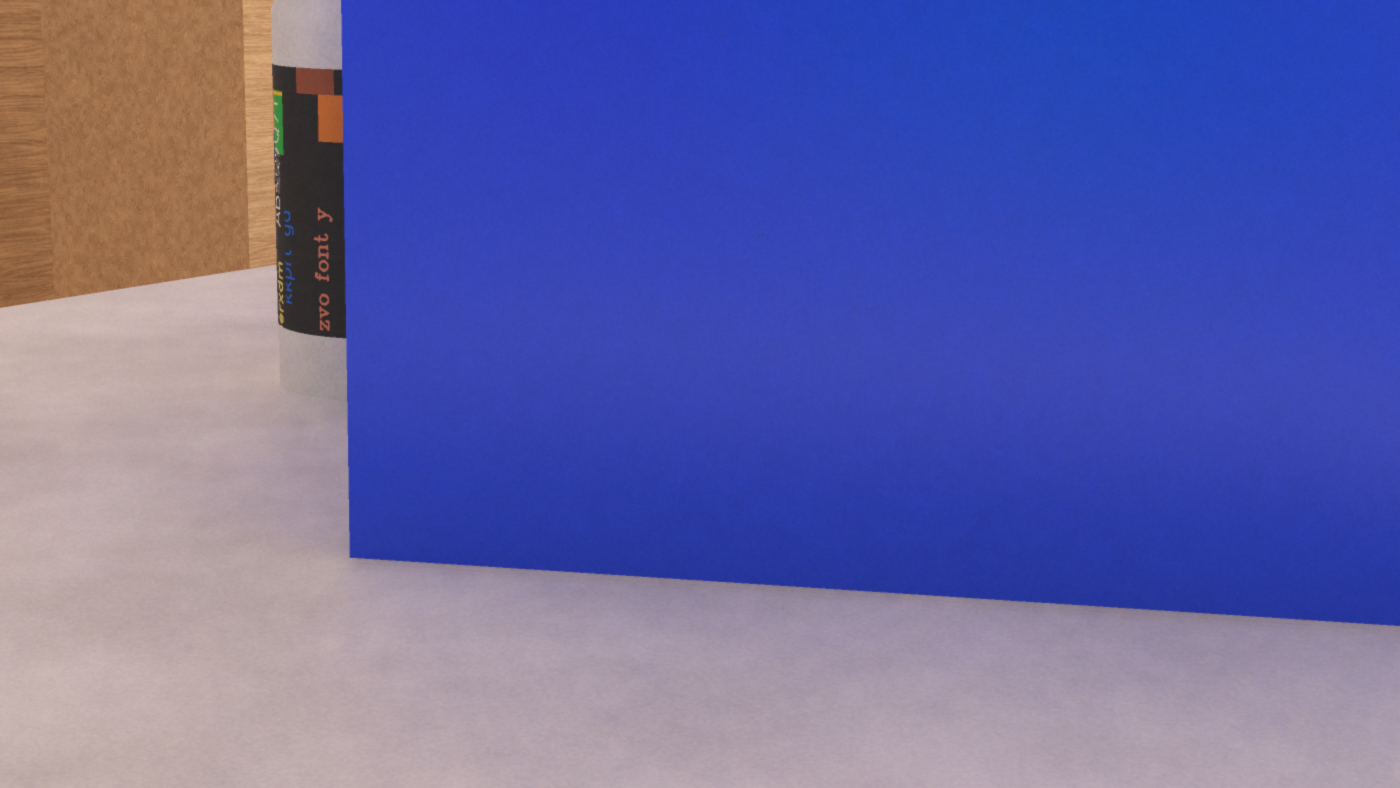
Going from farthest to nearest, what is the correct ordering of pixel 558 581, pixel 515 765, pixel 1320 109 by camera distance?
pixel 558 581 > pixel 1320 109 > pixel 515 765

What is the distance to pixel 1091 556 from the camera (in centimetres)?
32.0

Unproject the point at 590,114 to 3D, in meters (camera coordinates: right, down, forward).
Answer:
(-0.018, -0.045, 0.316)

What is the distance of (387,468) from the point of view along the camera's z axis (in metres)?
0.334

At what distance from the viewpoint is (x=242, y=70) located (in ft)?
7.956

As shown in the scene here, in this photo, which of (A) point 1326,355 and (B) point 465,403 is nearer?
(A) point 1326,355

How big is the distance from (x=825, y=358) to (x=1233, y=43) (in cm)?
8.1

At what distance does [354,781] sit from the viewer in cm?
24.7

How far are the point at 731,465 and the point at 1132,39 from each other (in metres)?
0.094

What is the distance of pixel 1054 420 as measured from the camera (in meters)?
0.316

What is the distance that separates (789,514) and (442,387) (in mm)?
62

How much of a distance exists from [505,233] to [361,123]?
3.0 cm

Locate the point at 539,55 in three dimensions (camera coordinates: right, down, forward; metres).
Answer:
(-0.026, -0.055, 0.315)

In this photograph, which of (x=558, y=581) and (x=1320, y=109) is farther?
(x=558, y=581)

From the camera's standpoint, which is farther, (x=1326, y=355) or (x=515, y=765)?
(x=1326, y=355)

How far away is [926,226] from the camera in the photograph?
1.025 feet

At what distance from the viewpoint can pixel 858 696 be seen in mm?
280

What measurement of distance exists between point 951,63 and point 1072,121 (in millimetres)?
21

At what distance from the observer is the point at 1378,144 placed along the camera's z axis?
300 millimetres

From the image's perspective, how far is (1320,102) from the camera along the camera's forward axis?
0.300m

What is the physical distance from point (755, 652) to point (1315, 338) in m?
0.102

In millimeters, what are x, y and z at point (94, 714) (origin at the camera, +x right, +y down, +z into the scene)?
(-83, 44, 267)

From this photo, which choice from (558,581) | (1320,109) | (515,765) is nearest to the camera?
(515,765)
